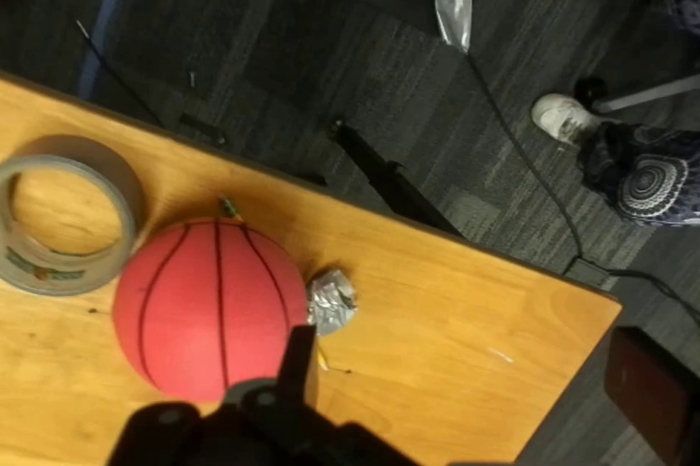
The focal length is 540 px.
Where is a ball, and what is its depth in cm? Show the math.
Pixel: (210, 304)
Opposite edges: (162, 391), (251, 228)
Size in the image = √((251 − 162)² + (391 − 228)²) = 186 px
Physical size ≈ 11.1 cm
Depth = focal length × physical size / size in the image = 540 × 11.1 / 186 = 32.2 cm
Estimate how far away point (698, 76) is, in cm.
125.7
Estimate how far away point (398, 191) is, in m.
0.86
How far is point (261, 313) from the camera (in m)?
0.32
